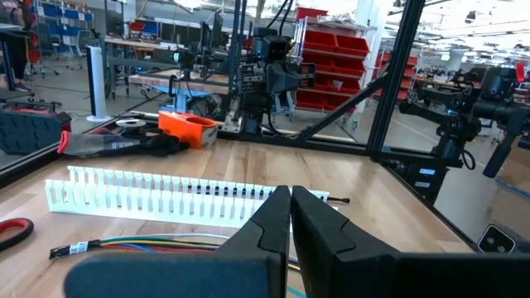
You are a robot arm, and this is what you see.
Q1. Along the gripper frame's vertical axis, how far is the white label at (79, 247) from where the gripper points?
A1. down 15.4 centimeters

Q2. How far ahead along the tool axis is the white label at (79, 247) from the TCP?
A2. 15.2 centimeters

Q3. In this wrist-cam shot, is the white label at (79, 247) right of the fingers?
A3. no

